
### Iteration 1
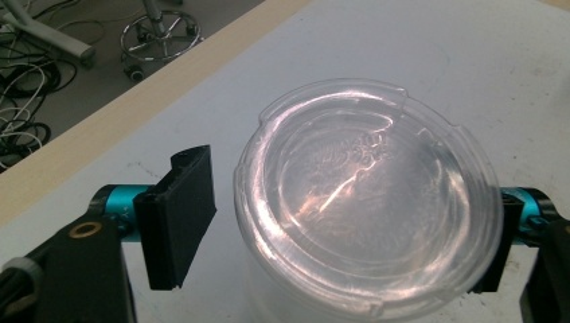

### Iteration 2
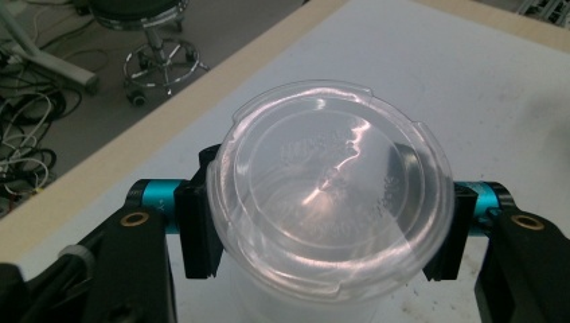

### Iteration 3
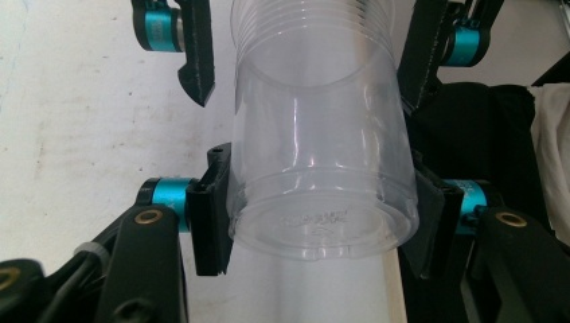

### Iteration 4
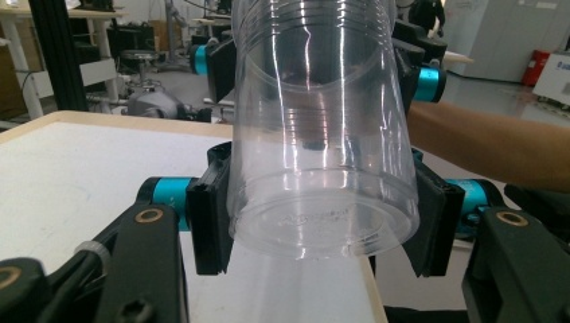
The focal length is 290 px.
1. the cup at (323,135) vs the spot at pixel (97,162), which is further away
The spot at pixel (97,162).
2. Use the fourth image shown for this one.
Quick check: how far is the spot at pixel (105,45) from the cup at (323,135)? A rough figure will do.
2.82 meters.
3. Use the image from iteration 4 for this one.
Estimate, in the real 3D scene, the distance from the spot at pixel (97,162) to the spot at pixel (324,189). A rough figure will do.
0.44 meters.
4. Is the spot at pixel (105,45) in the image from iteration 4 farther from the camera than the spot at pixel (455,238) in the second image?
Yes.
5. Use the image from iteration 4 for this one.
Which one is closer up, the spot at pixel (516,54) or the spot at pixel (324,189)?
The spot at pixel (324,189).
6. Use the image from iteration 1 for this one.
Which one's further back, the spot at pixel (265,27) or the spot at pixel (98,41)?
The spot at pixel (98,41).
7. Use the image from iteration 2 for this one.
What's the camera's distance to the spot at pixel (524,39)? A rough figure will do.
0.46 meters.
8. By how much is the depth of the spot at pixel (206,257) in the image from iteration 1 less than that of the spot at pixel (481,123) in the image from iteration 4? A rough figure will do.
0.07 meters.
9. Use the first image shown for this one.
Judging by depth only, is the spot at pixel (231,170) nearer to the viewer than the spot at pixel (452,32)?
Yes.
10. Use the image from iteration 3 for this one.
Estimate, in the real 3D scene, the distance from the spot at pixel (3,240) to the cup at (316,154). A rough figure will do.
0.26 meters.
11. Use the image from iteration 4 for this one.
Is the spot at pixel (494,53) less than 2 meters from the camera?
No.
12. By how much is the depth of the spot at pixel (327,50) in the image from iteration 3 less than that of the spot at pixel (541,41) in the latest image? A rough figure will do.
4.62 meters.
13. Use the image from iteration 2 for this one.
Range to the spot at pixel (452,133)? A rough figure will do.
0.35 meters.
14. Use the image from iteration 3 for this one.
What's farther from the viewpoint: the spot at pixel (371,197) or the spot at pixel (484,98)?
The spot at pixel (484,98).
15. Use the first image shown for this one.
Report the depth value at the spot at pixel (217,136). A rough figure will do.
0.28 meters.
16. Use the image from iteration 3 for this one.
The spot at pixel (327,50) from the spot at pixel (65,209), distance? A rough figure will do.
0.23 meters.
